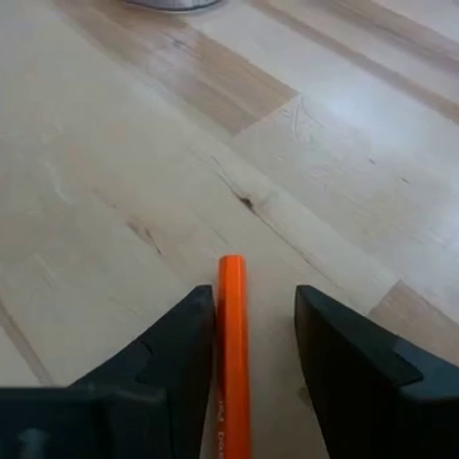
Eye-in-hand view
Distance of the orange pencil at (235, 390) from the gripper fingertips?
About 2.6 centimeters straight-line.

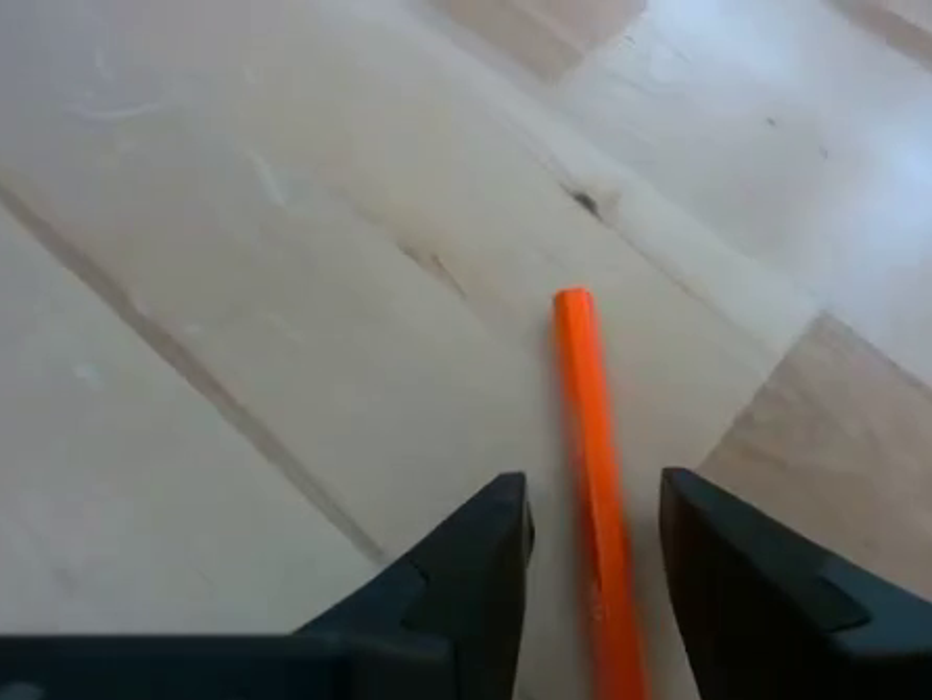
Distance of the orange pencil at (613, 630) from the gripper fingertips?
About 2.0 centimeters straight-line.

